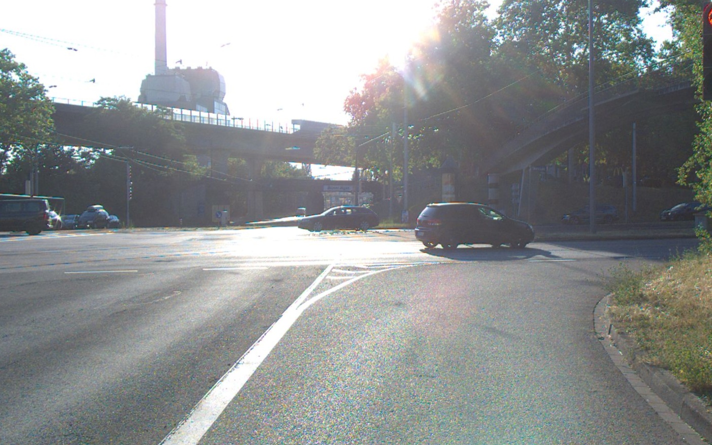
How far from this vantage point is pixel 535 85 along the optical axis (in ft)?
247

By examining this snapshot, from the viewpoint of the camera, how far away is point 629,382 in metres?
7.19

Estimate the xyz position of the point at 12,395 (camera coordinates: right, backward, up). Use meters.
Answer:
(-2.73, -6.81, -1.32)

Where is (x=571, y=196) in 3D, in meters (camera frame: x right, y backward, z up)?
(19.85, -74.52, 2.29)

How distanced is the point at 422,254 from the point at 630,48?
186ft

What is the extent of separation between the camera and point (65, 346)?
9.13m

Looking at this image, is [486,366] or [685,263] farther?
[685,263]

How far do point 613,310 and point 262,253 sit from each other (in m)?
15.2

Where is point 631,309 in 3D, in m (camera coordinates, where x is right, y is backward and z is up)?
(3.70, -10.84, -1.11)

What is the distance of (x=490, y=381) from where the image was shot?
23.6 feet

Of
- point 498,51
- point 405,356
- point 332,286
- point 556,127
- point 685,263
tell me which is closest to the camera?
point 405,356

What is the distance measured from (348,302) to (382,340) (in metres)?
3.49

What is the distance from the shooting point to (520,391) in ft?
22.2

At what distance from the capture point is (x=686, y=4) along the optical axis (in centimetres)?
1038

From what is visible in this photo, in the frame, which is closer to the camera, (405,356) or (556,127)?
(405,356)

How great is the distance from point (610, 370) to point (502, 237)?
1972cm

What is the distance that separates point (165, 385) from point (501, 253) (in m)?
18.7

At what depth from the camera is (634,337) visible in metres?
8.79

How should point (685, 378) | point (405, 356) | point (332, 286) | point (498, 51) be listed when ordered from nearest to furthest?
point (685, 378)
point (405, 356)
point (332, 286)
point (498, 51)

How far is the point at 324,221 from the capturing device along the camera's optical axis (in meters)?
49.0

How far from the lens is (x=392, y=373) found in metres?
7.44

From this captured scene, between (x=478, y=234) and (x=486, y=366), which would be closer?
(x=486, y=366)

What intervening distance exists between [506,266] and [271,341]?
1159cm
